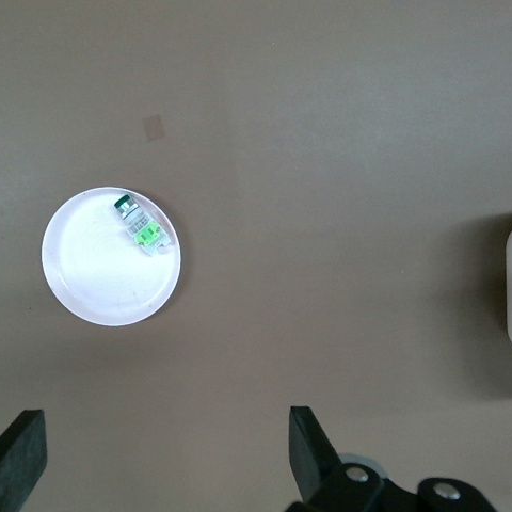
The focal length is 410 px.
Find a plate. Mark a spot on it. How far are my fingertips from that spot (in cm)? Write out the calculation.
Where the fingertips would meet: pixel (170, 416), depth ≈ 16.4 cm
Plate: pixel (101, 276), depth ≈ 56.4 cm
Forward = object depth - fingertip depth = 56.4 - 16.4 = 40.0 cm
Right of the fingertips ≈ -11.9 cm
Down from the fingertips ≈ -4.0 cm
Total distance = √(forward² + right² + down²) = √(40.0² + (-11.9)² + (-4.0)²) = 41.9 cm
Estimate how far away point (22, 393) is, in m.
0.598
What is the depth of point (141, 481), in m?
0.611
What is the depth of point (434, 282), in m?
0.547
